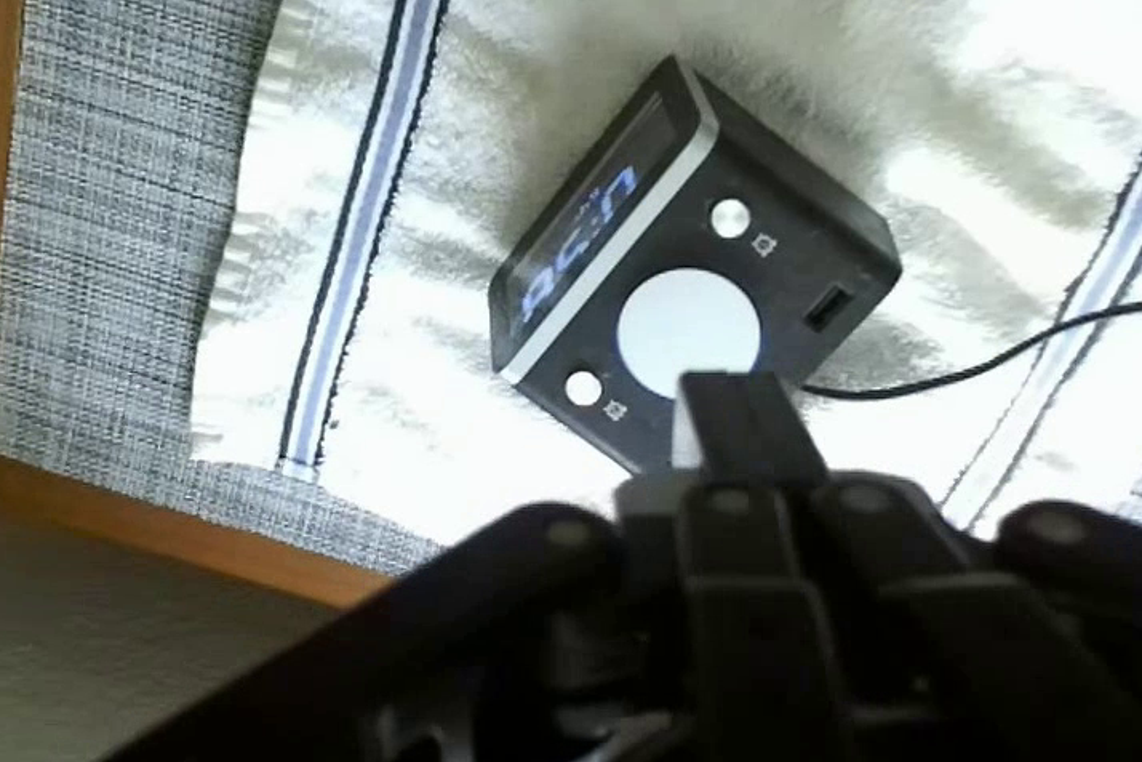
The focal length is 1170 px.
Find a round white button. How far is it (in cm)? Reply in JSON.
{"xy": [685, 320], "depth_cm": 31.9}
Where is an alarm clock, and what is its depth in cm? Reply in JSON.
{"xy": [706, 260], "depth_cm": 31.5}
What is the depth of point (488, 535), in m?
0.120
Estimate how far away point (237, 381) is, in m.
0.423
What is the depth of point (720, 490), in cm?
13.0
